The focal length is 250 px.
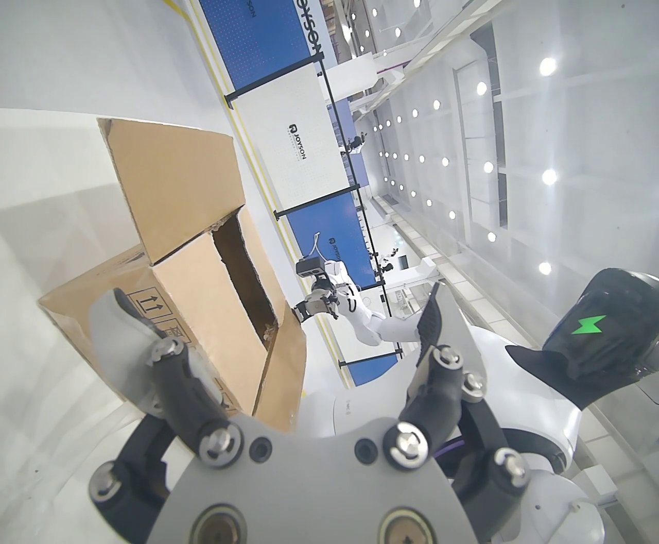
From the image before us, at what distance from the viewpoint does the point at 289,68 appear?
2.482 metres

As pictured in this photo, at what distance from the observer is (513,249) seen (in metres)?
5.328

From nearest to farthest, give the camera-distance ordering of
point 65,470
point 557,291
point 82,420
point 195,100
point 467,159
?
1. point 65,470
2. point 82,420
3. point 195,100
4. point 557,291
5. point 467,159

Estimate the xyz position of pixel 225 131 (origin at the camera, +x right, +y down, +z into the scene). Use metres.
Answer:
(-0.901, -1.463, 2.439)

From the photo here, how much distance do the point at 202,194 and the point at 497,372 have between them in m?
0.563

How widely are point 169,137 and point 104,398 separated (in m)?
0.316

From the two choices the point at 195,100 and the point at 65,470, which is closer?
the point at 65,470

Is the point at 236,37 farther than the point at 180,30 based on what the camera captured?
Yes

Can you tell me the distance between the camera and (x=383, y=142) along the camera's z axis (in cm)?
767.9

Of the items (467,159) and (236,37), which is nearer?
(236,37)

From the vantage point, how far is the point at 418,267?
6.983 m

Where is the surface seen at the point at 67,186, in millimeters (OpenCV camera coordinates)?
(-329, -119, 304)

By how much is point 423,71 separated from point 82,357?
27.455 ft

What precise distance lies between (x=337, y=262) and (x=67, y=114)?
2.087 ft

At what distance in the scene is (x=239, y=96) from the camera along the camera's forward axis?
2.626m

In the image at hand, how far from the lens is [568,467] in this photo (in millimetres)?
366

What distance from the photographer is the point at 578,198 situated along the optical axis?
12.307ft

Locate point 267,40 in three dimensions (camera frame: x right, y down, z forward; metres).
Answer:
(-0.487, -2.410, 2.390)

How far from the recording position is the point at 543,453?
1.172 feet

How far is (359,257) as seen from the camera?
135.27 inches

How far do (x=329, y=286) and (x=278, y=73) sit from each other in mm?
2883

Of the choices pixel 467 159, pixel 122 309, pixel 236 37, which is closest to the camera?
pixel 122 309

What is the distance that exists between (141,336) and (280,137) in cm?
317.6
